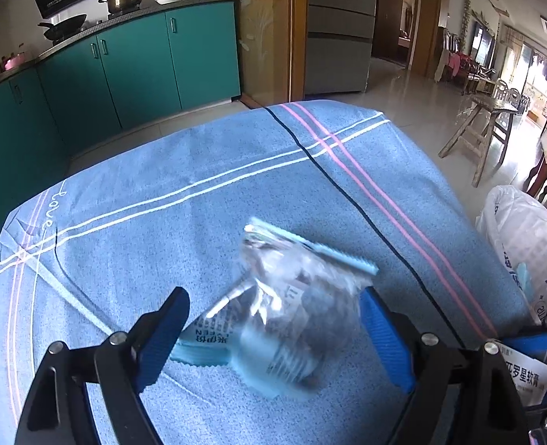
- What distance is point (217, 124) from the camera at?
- 28.2 centimetres.
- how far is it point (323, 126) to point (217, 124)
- 13.0 centimetres.
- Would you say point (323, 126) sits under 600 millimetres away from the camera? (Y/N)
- Y.
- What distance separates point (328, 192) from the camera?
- 19.8 centimetres.
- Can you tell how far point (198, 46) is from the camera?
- 115.5 centimetres.
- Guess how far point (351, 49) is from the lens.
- 142.7 centimetres.
